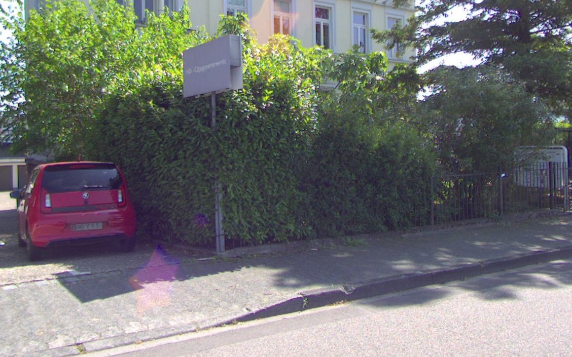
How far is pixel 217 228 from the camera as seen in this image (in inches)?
280

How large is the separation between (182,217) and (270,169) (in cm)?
161

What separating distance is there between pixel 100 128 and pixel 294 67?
190 inches

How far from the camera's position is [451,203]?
468 inches

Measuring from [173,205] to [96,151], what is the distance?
3.45m

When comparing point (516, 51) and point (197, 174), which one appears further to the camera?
point (516, 51)

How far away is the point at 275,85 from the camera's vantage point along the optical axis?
7.55 metres

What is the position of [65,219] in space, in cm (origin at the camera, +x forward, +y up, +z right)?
(708, -58, -323)

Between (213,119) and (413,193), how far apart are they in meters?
4.43

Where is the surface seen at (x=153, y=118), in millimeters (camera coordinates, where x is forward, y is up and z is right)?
(8034, 950, -2192)

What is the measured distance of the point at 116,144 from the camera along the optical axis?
9767mm

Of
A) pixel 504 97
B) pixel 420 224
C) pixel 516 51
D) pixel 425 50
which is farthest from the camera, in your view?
pixel 425 50

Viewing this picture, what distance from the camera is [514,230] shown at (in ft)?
31.5

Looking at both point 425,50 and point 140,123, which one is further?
point 425,50

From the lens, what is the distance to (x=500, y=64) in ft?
43.7

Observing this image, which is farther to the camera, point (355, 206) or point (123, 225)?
point (355, 206)

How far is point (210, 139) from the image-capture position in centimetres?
699

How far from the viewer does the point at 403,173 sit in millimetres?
9247

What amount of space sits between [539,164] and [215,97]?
862cm

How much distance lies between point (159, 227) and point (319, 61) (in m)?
4.80

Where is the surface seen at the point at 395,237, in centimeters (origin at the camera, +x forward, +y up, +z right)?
(877, -95, 182)

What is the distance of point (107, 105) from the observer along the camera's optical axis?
9.98 meters

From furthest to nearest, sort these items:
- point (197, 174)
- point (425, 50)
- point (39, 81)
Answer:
point (425, 50), point (39, 81), point (197, 174)
